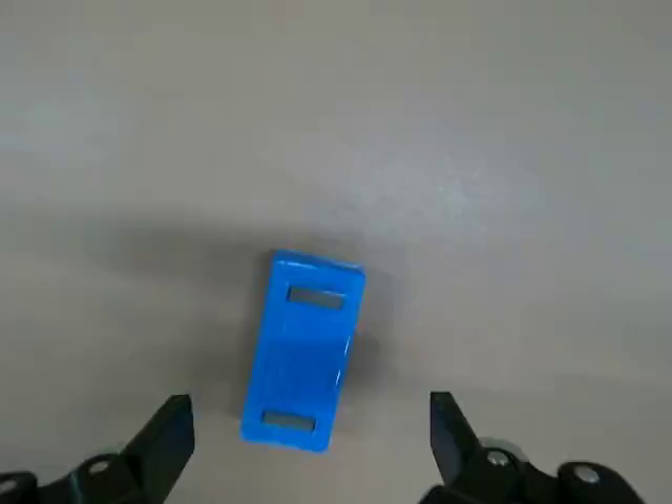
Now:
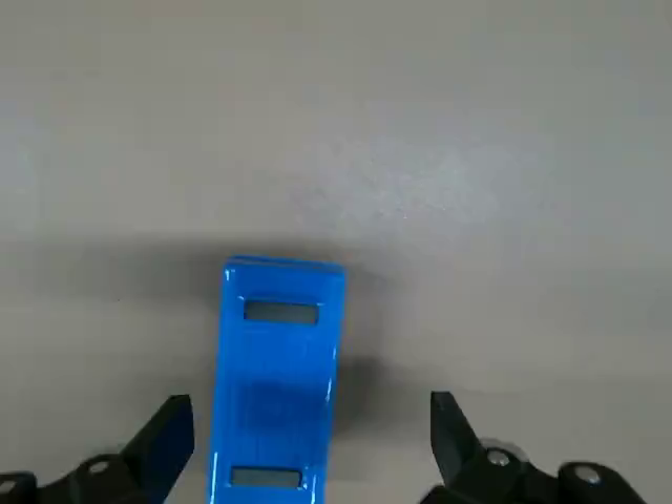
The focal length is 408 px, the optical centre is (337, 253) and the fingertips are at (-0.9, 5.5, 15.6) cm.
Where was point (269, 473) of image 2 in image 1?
[291, 417]
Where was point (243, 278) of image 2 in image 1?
[288, 271]
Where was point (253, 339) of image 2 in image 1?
[290, 317]
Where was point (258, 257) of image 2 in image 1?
[296, 253]
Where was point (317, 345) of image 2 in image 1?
[339, 328]
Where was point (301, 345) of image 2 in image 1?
[327, 325]
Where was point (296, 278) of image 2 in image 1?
[329, 274]
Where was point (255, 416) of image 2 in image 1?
[286, 375]
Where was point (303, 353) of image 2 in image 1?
[328, 331]
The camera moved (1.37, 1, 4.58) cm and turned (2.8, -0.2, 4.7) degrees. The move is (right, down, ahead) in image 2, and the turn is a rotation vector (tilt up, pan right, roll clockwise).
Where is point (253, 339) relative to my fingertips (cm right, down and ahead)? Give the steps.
In image 1: (290, 317)
Lens distortion: small
Without the rotation = (290, 317) rotated by (-2.8, 0.2, -4.7) degrees = (297, 341)
Disparity in x = 297 - 253 = 44 px
Pixels from centre = 297 - 337 = -40 px
Depth = (focal length * move right - pixels from centre * move ahead) / disparity = (408 * 1.37 - (-40) * 4.58) / 44 = (558.96 - (-183.2)) / 44 = 742.16 / 44 = 16.9 cm
Right of the camera = (x - centre x) * depth / focal length = (253 - 337) * 16.9 / 408 = -3.5 cm
Down from the camera = (y - centre y) * depth / focal length = (339 - 253) * 16.9 / 408 = 3.6 cm
From the fingertips = (right, down, depth) - fingertips = (-3.5, 3.6, 16.9) - (-0.9, 5.5, 15.6) = (-2.6, -1.9, 1.3) cm
Between the fingers? no
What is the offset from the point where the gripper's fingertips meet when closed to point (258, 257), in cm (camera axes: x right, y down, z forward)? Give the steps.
In image 1: (296, 253)
Lens distortion: small
Without the rotation = (296, 253) rotated by (-2.8, 0.2, -4.7) degrees = (298, 276)
Disparity in x = 298 - 258 = 40 px
Pixels from centre = 298 - 337 = -39 px
Depth = (focal length * move right - pixels from centre * move ahead) / disparity = (408 * 1.37 - (-39) * 4.58) / 40 = (558.96 - (-178.62)) / 40 = 737.58 / 40 = 18.4 cm
Right of the camera = (x - centre x) * depth / focal length = (258 - 337) * 18.4 / 408 = -3.6 cm
Down from the camera = (y - centre y) * depth / focal length = (257 - 253) * 18.4 / 408 = 0.2 cm
From the fingertips = (right, down, depth) - fingertips = (-3.6, 0.2, 18.4) - (-0.9, 5.5, 15.6) = (-2.7, -5.3, 2.8) cm
Between the fingers? no
